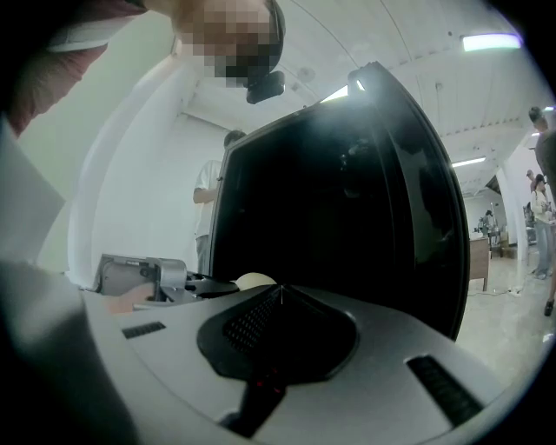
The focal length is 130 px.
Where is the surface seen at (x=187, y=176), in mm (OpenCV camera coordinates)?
(-1378, -634, 1623)

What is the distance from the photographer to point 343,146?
0.693 feet

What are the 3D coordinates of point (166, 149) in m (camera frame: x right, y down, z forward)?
(-1.694, -1.033, 1.422)

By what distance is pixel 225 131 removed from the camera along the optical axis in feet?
6.661

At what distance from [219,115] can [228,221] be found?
2.585 meters

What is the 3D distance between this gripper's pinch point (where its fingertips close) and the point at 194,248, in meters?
1.944

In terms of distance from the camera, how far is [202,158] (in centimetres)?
177.8

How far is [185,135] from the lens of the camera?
1.598 meters

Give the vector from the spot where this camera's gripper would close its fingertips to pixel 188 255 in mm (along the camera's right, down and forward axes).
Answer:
(-1263, 439, 1422)

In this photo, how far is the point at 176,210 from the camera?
150.4 centimetres

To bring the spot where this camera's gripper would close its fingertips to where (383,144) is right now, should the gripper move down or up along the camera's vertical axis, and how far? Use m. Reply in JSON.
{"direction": "up", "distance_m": 0.154}

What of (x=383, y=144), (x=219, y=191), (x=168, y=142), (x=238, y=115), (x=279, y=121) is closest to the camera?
(x=383, y=144)

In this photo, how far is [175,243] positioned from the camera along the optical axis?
1453 millimetres

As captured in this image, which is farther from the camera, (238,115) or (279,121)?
(238,115)

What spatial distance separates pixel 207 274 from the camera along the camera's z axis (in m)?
0.261

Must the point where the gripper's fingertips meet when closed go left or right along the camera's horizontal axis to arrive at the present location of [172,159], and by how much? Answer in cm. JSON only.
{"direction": "left", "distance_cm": 158.0}

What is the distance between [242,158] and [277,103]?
2.162 m

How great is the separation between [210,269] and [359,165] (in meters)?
0.363

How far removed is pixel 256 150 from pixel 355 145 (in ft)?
0.711

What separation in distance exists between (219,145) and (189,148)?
0.498 meters

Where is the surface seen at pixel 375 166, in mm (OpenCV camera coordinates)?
(149, -85, 176)

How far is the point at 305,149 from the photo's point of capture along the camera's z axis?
0.260 meters

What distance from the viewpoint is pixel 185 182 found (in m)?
1.603

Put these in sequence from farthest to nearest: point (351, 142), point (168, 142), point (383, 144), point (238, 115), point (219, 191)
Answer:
point (238, 115)
point (168, 142)
point (219, 191)
point (351, 142)
point (383, 144)

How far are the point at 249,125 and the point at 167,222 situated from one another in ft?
6.993

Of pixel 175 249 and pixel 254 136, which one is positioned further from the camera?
pixel 175 249
